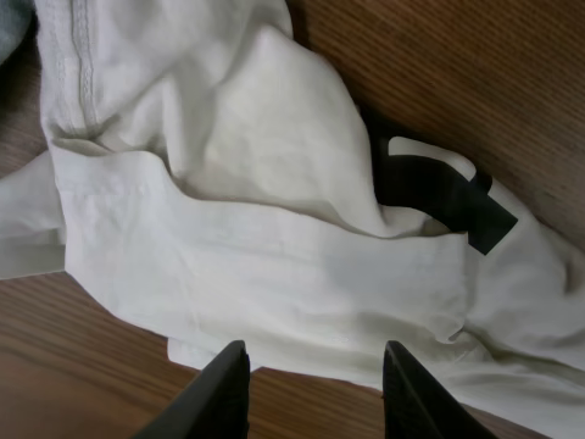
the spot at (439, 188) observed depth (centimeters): 17
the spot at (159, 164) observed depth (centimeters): 17
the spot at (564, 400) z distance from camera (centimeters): 23
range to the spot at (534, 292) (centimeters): 19
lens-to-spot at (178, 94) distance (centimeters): 15
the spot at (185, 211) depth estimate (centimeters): 18
